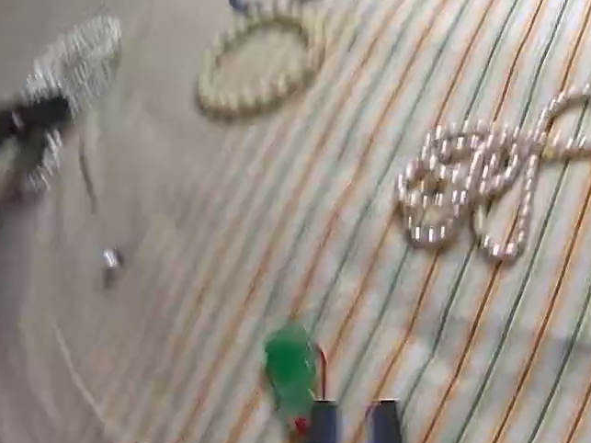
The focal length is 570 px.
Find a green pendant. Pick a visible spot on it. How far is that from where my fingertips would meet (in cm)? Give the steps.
Where the fingertips would meet: pixel (358, 428), depth ≈ 12.9 cm
Green pendant: pixel (289, 365), depth ≈ 16.8 cm
Forward = object depth - fingertip depth = 16.8 - 12.9 = 3.9 cm
Right of the fingertips ≈ -2.0 cm
Down from the fingertips ≈ -0.9 cm
Total distance = √(forward² + right² + down²) = √(3.9² + (-2.0)² + (-0.9)²) = 4.5 cm
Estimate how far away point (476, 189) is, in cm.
16.2
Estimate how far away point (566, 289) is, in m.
0.148
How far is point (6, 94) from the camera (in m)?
0.313
